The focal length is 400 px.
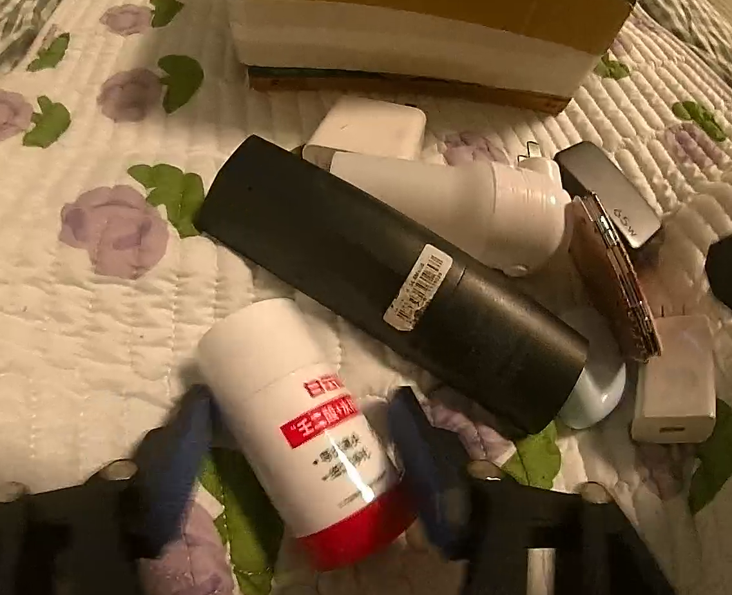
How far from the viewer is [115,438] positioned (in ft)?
0.30

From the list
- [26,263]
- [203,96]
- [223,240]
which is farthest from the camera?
[203,96]

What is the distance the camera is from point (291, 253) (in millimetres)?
127

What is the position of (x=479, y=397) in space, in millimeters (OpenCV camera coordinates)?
(38, 33, 126)

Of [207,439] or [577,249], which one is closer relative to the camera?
[207,439]

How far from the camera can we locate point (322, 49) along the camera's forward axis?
0.17 meters

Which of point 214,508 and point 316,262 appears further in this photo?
point 316,262

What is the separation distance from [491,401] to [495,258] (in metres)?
0.05

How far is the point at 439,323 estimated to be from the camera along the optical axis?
0.395ft

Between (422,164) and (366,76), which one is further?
(366,76)

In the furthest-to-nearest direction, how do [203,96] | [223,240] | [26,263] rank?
[203,96] > [223,240] > [26,263]

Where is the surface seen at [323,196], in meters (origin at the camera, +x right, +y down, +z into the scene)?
(-0.013, -0.033, 0.126)

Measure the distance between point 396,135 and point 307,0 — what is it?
0.08 m

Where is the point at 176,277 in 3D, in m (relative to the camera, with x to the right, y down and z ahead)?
(-0.062, -0.007, 0.120)

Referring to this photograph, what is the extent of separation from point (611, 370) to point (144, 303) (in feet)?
0.57

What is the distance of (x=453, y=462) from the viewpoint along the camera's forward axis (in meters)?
0.08

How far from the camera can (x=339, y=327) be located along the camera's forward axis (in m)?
0.13

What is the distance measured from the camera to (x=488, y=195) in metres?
0.13

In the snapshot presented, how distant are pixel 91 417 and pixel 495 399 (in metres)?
0.12

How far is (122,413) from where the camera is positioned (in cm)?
9.6

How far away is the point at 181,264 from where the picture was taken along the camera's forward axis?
0.12 metres

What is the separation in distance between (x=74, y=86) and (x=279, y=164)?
0.17m

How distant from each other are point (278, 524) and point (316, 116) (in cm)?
19.6
